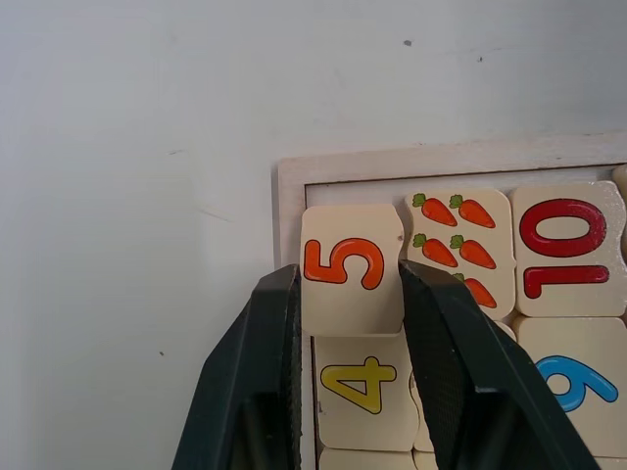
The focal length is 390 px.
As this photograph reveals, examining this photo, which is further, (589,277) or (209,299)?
(209,299)

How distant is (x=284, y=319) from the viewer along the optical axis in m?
0.07

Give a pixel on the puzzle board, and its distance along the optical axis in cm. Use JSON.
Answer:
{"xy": [421, 162], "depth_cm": 11.0}

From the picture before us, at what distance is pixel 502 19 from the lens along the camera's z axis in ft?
0.36

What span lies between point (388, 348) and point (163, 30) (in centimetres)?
12.5

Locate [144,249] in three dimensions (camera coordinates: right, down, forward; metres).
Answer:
(-0.055, 0.005, 0.126)

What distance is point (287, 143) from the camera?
0.390 ft

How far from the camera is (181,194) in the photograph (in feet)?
0.41

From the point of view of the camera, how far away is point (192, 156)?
12.4 cm

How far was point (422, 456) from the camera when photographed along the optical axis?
4.16 inches

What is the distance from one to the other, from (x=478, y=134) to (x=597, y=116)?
0.03 meters

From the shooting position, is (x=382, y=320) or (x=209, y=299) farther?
(x=209, y=299)

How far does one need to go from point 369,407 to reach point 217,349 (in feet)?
0.19

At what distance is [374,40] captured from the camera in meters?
0.12

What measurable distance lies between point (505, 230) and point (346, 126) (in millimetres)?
54

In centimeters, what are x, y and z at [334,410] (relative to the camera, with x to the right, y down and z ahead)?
(0.7, 5.1, 11.1)

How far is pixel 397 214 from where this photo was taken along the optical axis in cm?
10.2
